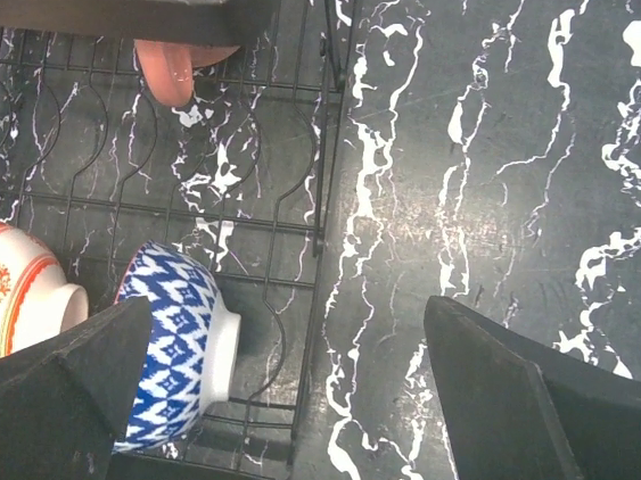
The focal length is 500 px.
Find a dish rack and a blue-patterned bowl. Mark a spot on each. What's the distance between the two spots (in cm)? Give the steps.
Dish rack: pixel (25, 138), depth ≈ 36.3 cm
Blue-patterned bowl: pixel (190, 362), depth ≈ 23.8 cm
Difference in the image plane ≈ 20.1 cm
Depth difference = 36.3 - 23.8 = 12.5 cm
Straight-line distance = √(difference in the image plane² + depth difference²) = √(20.1² + 12.5²) = 23.7 cm
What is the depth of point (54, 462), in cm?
8.9
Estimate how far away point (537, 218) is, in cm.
32.0
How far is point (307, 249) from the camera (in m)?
0.336
